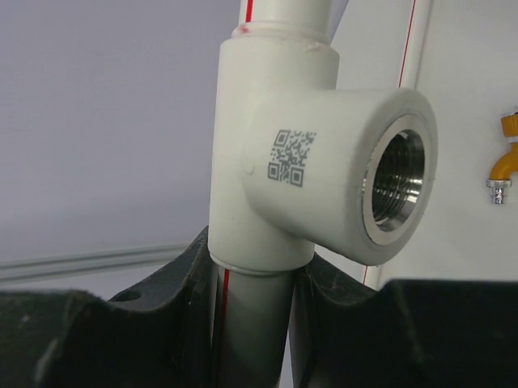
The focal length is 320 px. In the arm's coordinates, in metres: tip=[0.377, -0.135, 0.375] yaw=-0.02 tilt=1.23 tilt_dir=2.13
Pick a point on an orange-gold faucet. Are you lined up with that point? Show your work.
Orange-gold faucet: pixel (506, 166)
Where the gripper would land, going straight down: right of the image
Offset right in the image ≈ -0.009 m
Offset up in the image ≈ 0.056 m
Image right, in the arm's axes = (cos(yaw), sin(yaw)) = (cos(-0.02), sin(-0.02)) = (1.000, -0.020)
Image up, in the arm's axes = (-sin(yaw), cos(yaw)) = (0.020, 1.000)
Move = offset right × image right + offset up × image up = -0.009 × (1.000, -0.020) + 0.056 × (0.020, 1.000) = (-0.008, 0.056) m
Goal = tip + move = (0.377, -0.135) + (-0.008, 0.056) = (0.369, -0.079) m
Distance to move = √((-0.008)² + 0.056²) = 0.057 m
Lined up (within 0.02 m)? 0.057 ≥ 0.02, so no
